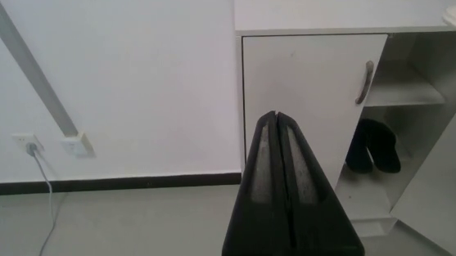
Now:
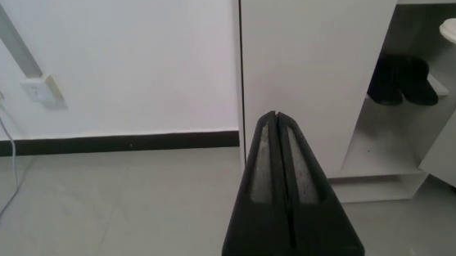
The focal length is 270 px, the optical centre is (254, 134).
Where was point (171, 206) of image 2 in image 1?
[185, 240]
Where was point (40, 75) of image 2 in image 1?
[76, 134]
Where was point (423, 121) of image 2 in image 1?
[393, 175]
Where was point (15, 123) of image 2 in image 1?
[51, 168]
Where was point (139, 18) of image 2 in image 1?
[160, 93]
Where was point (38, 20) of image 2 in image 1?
[78, 96]
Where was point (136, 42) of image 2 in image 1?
[157, 110]
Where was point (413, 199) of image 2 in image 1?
[387, 233]
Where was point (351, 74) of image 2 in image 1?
[329, 159]
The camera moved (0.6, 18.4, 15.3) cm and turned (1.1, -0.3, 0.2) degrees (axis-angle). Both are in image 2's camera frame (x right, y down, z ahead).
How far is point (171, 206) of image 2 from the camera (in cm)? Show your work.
In image 1: (185, 240)
Lens distortion: small
Without the rotation = (185, 240) rotated by (-1.1, 0.3, -0.2) degrees = (186, 246)
Disparity in y = 246 - 206 = 40 px
Pixels from centre = 246 - 134 = 112 px
Depth = (focal length * move down - pixels from centre * move ahead) / disparity = (270 * 18.4 - 112 * 15.3) / 40 = (4968 - 1713.6) / 40 = 3254.4 / 40 = 81.4 cm
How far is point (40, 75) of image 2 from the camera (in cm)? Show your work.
In image 1: (76, 134)
Lens distortion: small
Without the rotation = (76, 134) rotated by (-1.1, 0.3, -0.2) degrees = (78, 140)
Disparity in y = 140 - 75 = 65 px
Pixels from centre = 140 - 134 = 6 px
Depth = (focal length * move down - pixels from centre * move ahead) / disparity = (270 * 18.4 - 6 * 15.3) / 65 = (4968 - 91.8) / 65 = 4876.2 / 65 = 75.0 cm
